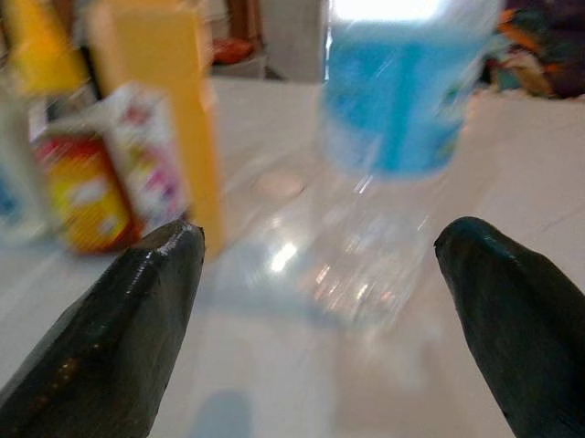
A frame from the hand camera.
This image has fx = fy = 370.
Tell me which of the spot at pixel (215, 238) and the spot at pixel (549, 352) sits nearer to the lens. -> the spot at pixel (549, 352)
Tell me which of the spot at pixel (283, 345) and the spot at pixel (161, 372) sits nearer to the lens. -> the spot at pixel (161, 372)
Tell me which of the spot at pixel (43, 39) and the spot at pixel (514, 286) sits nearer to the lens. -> the spot at pixel (514, 286)
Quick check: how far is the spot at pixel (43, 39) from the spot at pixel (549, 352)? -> 9.8 inches
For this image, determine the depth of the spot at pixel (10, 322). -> 8.7 inches
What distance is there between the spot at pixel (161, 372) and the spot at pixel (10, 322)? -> 8.3 inches
